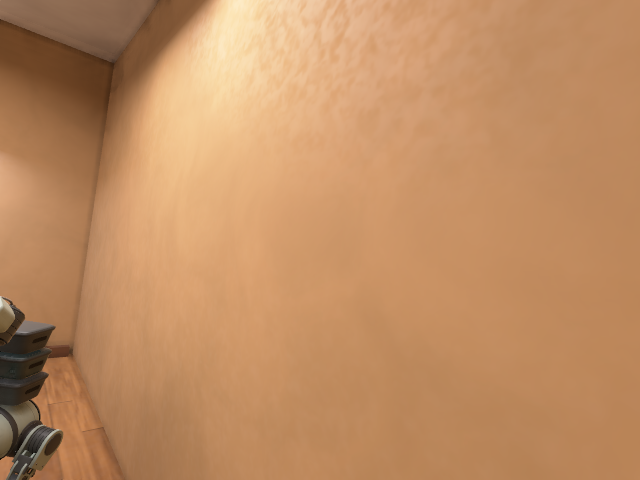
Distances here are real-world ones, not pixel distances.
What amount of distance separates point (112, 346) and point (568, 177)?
8.139 ft

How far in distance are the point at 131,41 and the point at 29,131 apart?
1139 mm

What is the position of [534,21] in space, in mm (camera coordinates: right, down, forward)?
(328, -334, 541)

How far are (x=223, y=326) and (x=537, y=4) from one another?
110.8 cm

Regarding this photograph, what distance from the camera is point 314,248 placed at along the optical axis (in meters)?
0.87

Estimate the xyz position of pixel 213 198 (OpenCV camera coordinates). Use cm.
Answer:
(-40.2, -15.6, 133.4)

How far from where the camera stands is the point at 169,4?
2095mm

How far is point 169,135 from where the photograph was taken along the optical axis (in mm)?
1817

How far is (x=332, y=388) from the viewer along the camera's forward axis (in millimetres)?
769

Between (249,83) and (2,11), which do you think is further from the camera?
(2,11)

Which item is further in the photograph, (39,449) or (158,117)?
(158,117)

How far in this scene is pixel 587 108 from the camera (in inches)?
18.78

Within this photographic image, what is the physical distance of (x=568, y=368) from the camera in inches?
18.14

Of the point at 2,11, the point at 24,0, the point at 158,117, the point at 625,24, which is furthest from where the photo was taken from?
the point at 2,11

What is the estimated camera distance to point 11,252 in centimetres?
290.7

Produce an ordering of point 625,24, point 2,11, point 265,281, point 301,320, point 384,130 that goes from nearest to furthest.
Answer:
1. point 625,24
2. point 384,130
3. point 301,320
4. point 265,281
5. point 2,11

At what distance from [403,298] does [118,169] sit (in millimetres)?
2661

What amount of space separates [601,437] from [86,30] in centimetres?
370.7

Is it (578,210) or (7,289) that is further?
(7,289)

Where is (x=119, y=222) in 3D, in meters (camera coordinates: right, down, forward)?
(-1.376, -0.120, 2.428)

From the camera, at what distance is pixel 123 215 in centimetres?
236.4

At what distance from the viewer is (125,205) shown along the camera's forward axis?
2354 millimetres

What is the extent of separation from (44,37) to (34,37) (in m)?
0.07
